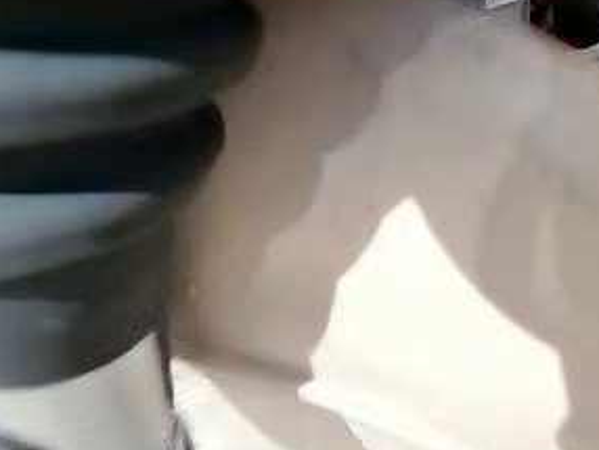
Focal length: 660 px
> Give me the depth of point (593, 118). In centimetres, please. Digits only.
8.7
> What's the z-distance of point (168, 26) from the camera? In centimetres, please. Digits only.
6.1
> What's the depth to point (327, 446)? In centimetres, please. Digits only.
11.6
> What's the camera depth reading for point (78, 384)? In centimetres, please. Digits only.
7.9
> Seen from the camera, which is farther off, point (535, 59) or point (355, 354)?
point (355, 354)
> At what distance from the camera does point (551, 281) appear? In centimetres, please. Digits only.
10.4
